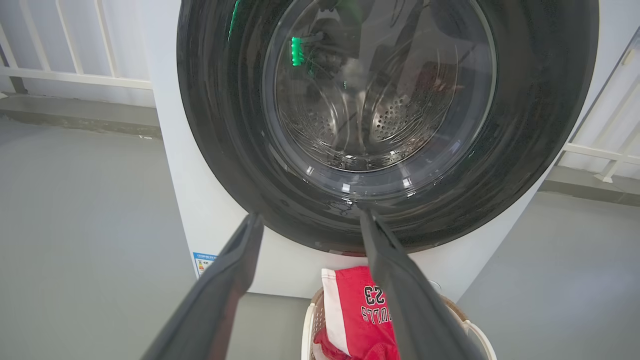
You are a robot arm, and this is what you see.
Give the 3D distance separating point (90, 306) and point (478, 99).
748 mm
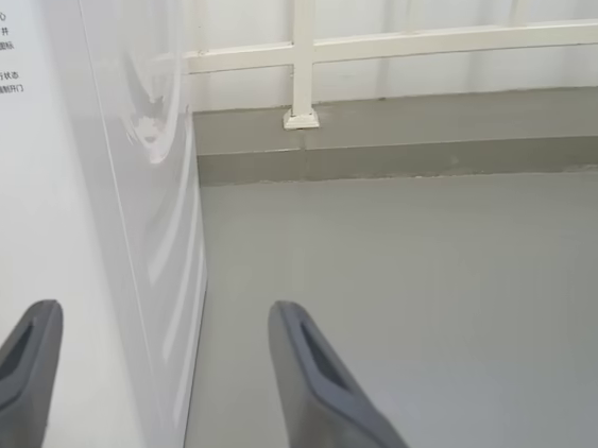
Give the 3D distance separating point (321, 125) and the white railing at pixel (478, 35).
296 mm
